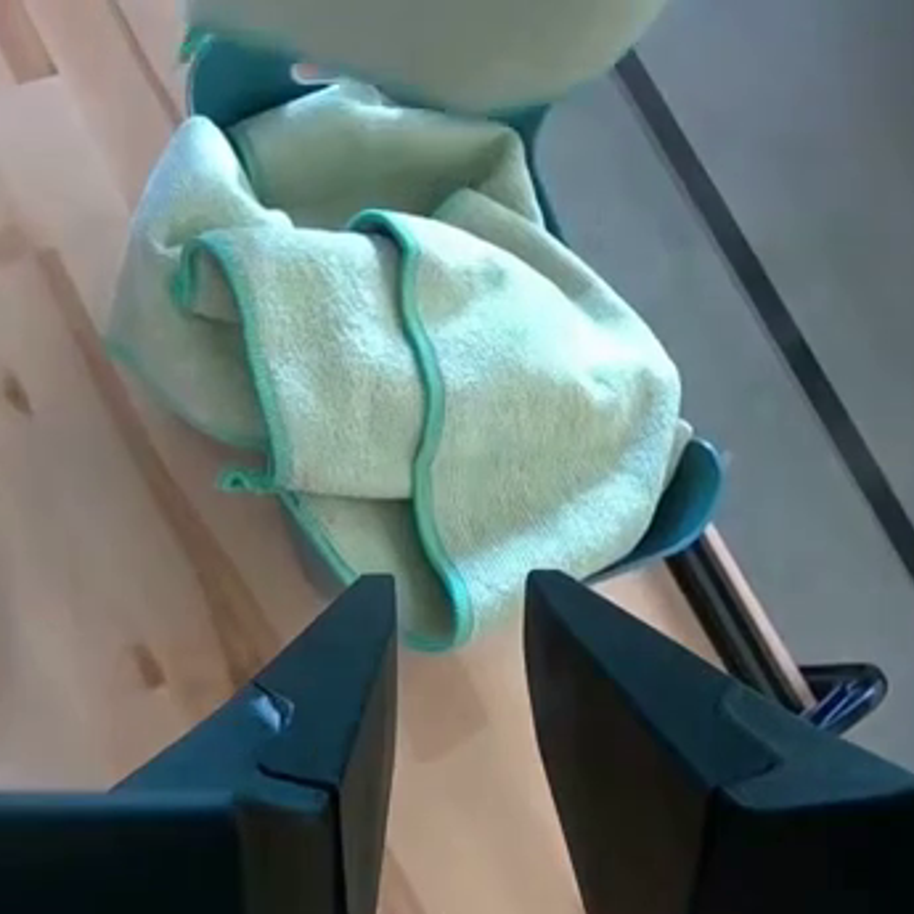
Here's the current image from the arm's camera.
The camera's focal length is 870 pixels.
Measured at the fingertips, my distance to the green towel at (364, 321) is 196 millimeters.
